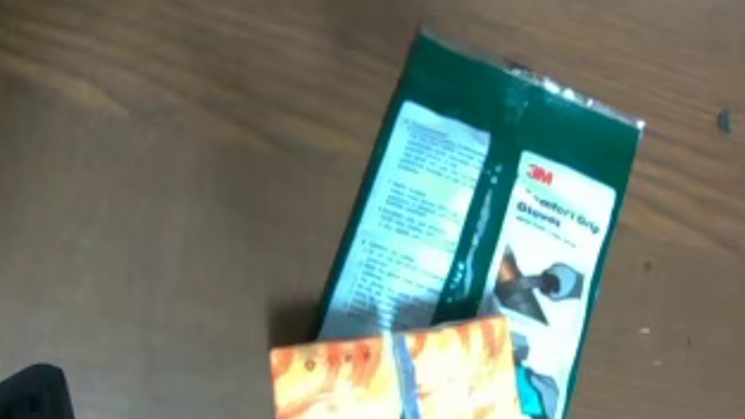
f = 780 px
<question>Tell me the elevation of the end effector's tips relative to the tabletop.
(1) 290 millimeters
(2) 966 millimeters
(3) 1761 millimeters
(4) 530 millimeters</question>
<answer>1</answer>
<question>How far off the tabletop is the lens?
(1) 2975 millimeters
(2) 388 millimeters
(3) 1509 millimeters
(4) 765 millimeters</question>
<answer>2</answer>
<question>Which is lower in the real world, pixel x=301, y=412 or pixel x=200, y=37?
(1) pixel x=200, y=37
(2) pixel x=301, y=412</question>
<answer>1</answer>
